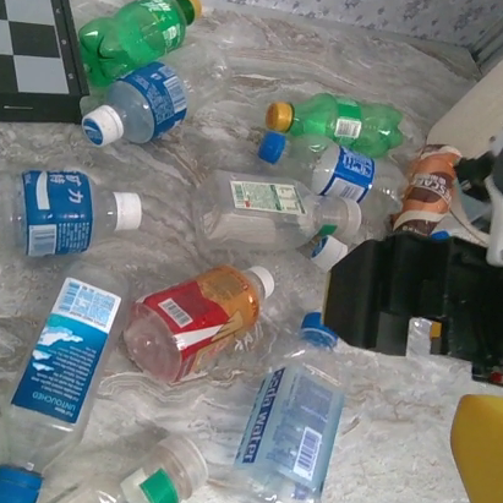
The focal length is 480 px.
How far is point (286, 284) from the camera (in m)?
0.459
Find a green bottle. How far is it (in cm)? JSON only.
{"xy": [121, 42], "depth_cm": 44.3}
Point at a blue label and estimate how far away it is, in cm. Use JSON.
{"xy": [59, 216], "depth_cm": 33.8}
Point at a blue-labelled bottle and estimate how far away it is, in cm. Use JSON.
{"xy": [45, 409], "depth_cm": 28.5}
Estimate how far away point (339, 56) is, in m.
0.655
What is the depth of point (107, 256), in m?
0.404
